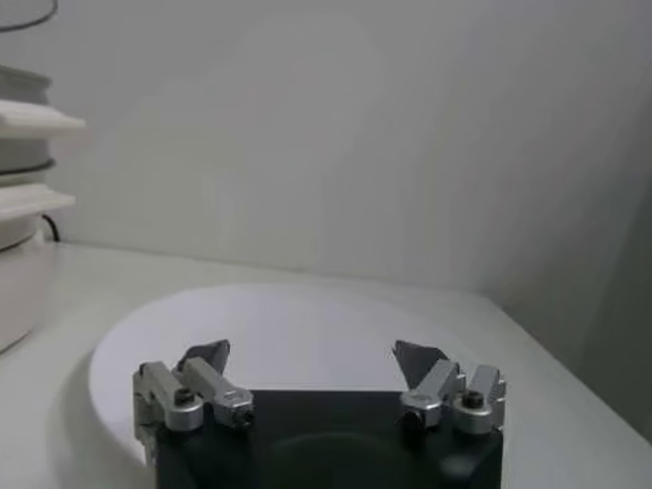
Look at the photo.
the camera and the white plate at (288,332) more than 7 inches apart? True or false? true
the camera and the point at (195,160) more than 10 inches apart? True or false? true
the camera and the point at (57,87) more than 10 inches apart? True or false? true
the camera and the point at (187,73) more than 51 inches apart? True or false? false
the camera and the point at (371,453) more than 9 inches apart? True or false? false
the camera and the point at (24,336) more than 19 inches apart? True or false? false
